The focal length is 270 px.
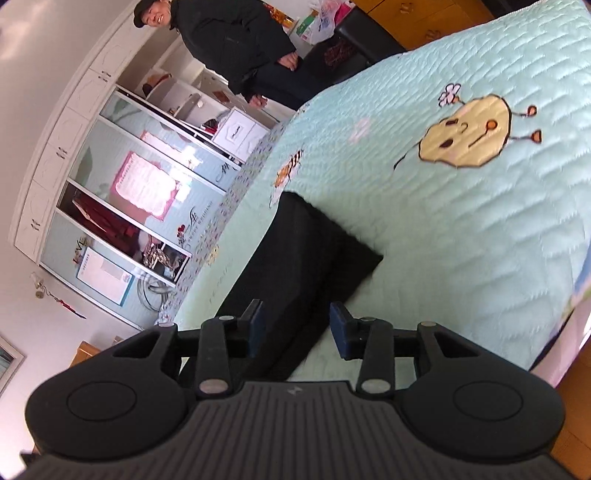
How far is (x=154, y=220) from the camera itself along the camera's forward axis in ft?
7.66

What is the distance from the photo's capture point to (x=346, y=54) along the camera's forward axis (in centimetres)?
128.8

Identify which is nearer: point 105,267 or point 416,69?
point 416,69

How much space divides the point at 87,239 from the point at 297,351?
2.87 metres

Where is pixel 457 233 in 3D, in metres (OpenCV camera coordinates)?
(0.094, -0.005, 0.143)

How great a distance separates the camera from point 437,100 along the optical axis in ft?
0.72

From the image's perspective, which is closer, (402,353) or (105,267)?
(402,353)

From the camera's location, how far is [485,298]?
10.8cm

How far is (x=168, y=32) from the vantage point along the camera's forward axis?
6.681 feet

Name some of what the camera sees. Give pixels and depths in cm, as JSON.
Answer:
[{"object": "bed", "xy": [462, 222], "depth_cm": 14.3}]

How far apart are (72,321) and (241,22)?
270.0 centimetres

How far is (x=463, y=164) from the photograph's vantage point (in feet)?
0.51

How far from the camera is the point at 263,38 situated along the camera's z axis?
34.55 inches

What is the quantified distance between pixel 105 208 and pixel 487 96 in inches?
113.39

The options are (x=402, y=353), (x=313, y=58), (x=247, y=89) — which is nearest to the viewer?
(x=402, y=353)

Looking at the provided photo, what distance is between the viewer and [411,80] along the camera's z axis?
28.6 cm

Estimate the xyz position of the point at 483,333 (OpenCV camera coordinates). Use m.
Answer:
(0.086, 0.043, 0.101)

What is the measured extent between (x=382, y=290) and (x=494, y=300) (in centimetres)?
8.2
